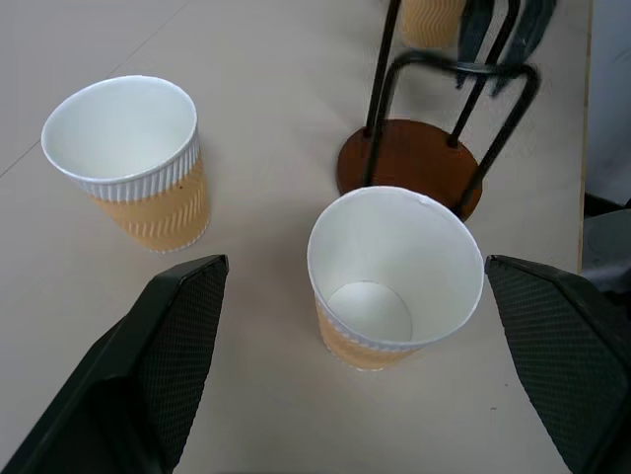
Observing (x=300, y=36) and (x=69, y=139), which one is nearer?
(x=69, y=139)

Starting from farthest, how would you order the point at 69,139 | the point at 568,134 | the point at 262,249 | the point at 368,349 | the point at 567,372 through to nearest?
the point at 568,134
the point at 262,249
the point at 69,139
the point at 368,349
the point at 567,372

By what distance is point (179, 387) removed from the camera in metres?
0.072

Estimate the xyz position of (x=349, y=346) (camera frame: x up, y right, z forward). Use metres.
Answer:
(-0.047, 0.015, 0.171)

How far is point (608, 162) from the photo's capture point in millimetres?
832

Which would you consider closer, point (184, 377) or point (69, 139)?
point (184, 377)

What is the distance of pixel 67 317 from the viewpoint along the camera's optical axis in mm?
231

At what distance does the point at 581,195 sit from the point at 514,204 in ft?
0.181

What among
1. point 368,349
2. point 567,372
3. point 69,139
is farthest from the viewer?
point 69,139

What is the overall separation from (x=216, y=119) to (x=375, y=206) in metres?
0.189

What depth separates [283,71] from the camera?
34.7 cm

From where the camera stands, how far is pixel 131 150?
0.238 metres

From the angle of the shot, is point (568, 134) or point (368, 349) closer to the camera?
point (368, 349)

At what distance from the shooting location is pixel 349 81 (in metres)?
0.343

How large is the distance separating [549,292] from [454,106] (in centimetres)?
29.3

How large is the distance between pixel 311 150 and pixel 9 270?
0.720 ft

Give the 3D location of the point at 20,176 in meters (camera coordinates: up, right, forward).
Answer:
(0.046, -0.216, 0.281)

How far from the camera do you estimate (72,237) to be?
0.843 feet

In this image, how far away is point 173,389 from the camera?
0.070 metres

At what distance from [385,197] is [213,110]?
0.203 meters

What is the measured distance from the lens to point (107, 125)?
22.1cm

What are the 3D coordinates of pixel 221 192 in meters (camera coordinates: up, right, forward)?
(0.034, -0.068, 0.282)

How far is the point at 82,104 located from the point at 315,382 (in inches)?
7.79
